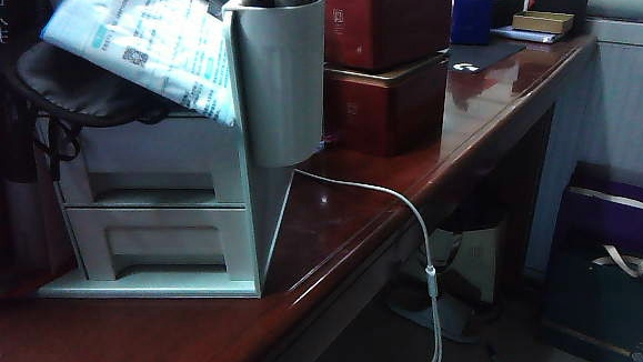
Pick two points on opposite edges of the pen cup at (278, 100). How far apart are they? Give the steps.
Actual size ≈ 9.7 cm
Edges: (274, 8), (282, 167)
Size in the image = √((282 − 274)² + (167 − 8)²) = 159 px
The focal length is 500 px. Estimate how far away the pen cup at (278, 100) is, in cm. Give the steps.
Distance from the camera = focal length × actual size ÷ size in the image = 500 × 9.7 ÷ 159 = 30.5 cm
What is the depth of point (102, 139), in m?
0.302
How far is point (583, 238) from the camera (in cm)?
135.4
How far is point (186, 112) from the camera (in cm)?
29.4
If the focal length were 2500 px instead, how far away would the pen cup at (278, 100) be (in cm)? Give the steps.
Distance from the camera = focal length × actual size ÷ size in the image = 2500 × 9.7 ÷ 159 = 152.5 cm
